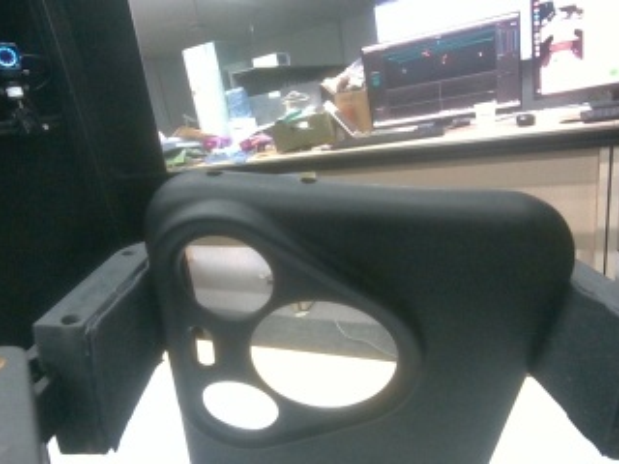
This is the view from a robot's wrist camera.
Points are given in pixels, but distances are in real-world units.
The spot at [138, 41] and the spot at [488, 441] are 1.49 m apart.
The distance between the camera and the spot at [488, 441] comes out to 0.09 m.
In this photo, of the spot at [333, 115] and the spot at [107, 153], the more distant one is the spot at [333, 115].
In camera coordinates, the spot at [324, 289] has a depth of 0.08 m.
